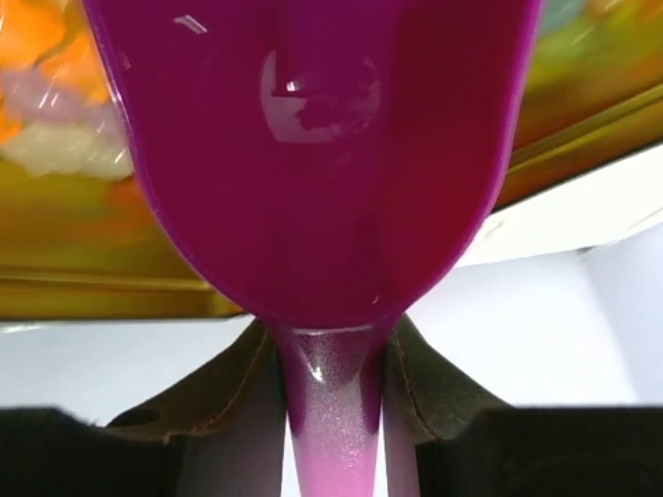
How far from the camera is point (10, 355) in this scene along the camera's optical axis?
15.11 inches

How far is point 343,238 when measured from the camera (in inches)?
3.96

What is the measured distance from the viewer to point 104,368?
1.308 ft

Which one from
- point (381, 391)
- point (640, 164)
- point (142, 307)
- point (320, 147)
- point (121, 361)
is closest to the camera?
point (320, 147)

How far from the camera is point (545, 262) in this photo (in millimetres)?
582

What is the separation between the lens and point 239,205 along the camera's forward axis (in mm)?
97

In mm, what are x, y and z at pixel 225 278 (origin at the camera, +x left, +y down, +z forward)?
(19, 5, 100)

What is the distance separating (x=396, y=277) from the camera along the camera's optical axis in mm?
102

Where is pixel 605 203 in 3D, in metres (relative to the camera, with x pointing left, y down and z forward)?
(-0.198, -0.033, 0.379)

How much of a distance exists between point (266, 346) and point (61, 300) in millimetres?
70

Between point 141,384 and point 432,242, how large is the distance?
1.170 ft

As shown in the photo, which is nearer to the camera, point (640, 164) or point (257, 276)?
point (257, 276)

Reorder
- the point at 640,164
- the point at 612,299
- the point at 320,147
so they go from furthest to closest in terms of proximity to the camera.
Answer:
the point at 612,299, the point at 640,164, the point at 320,147

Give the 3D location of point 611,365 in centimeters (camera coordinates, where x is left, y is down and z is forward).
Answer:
(-29.8, 12.5, 56.2)

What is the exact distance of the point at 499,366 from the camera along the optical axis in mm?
513

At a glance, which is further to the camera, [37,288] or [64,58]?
[37,288]

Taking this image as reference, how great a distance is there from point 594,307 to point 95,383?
49.8 centimetres

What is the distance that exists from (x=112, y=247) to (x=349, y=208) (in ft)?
0.309

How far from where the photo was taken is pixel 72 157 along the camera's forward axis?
0.153 m

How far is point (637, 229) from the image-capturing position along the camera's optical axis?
1.680 feet

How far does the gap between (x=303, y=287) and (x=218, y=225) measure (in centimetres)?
1.9

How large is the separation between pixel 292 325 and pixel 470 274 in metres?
0.457

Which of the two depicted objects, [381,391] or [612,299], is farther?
[612,299]
